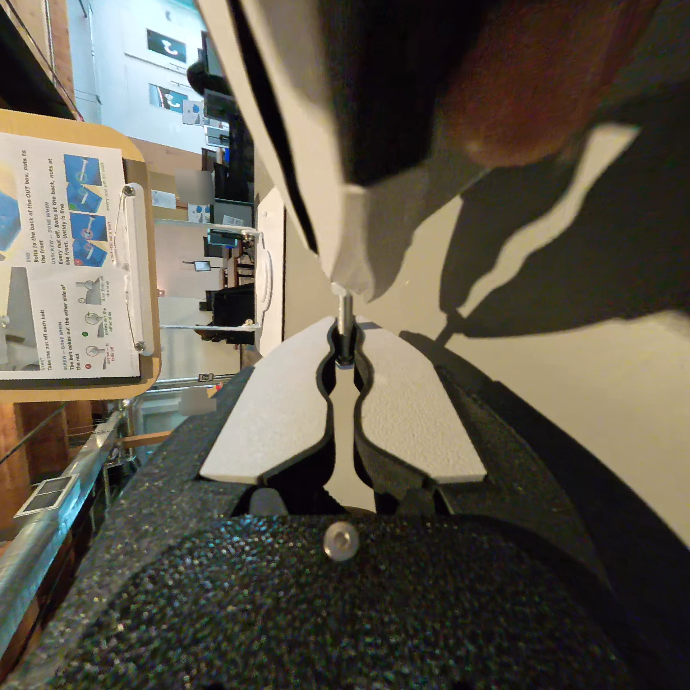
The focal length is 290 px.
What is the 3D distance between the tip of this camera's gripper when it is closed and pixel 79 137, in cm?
43.2

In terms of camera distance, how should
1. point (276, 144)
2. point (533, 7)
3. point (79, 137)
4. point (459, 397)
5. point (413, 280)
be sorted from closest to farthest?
point (533, 7) → point (276, 144) → point (459, 397) → point (413, 280) → point (79, 137)

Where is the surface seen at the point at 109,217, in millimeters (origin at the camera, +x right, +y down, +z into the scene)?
(-292, -158, 359)

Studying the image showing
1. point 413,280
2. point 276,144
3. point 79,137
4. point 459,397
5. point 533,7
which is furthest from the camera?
point 79,137

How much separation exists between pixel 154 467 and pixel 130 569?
0.066 ft

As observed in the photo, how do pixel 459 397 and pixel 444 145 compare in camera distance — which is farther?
pixel 459 397

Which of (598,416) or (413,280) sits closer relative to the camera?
(598,416)

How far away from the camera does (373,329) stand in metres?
0.117

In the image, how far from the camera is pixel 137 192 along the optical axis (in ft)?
1.158

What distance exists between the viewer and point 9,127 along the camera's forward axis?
1.055 feet

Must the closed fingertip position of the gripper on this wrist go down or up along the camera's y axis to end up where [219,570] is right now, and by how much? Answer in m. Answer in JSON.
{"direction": "down", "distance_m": 0.046}

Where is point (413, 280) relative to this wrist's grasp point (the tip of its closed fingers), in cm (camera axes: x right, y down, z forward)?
(3.5, -2.3, 0.2)

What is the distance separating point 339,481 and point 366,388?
0.547 ft

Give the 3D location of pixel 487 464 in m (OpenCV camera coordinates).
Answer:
(0.033, 0.028, 0.068)

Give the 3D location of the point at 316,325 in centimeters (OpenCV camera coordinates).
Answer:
(-1.2, -0.8, 11.8)

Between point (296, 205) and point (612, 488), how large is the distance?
11.4 centimetres

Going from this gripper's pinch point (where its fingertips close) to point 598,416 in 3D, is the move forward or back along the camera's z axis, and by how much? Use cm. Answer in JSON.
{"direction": "back", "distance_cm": 6.4}

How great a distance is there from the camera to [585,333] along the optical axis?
8.2 cm

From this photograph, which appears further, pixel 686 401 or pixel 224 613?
pixel 686 401

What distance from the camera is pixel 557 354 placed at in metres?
0.089

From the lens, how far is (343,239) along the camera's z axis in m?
0.055

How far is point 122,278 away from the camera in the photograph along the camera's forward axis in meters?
0.374

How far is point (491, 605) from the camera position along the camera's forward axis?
1.70 inches

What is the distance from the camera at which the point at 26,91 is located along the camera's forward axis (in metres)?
3.033

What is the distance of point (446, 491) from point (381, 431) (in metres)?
0.020

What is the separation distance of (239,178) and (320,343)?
251.6 cm

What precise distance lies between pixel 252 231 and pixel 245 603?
0.437 m
